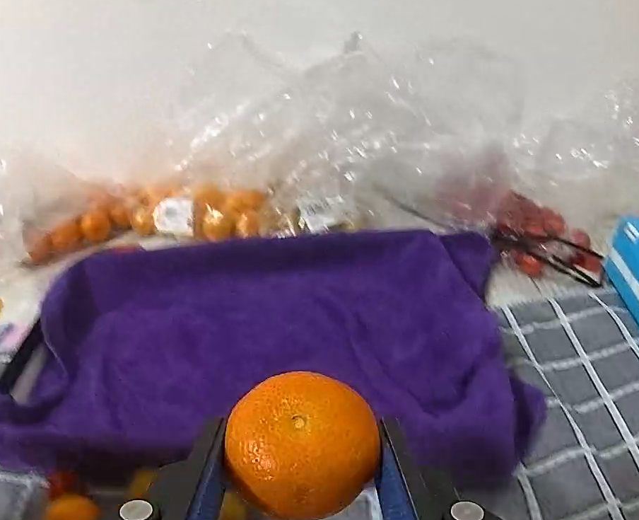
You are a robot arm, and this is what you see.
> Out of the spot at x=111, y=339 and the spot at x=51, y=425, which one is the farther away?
spot at x=111, y=339
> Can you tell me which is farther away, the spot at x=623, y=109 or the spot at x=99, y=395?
spot at x=623, y=109
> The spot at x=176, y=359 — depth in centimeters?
29.2
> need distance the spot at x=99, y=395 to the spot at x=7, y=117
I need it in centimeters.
48.8
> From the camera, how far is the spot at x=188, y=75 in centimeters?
40.3
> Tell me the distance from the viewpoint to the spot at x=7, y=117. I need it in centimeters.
49.1
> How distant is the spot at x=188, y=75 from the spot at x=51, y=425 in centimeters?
34.4
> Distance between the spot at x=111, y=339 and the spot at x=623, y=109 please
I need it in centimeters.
53.3
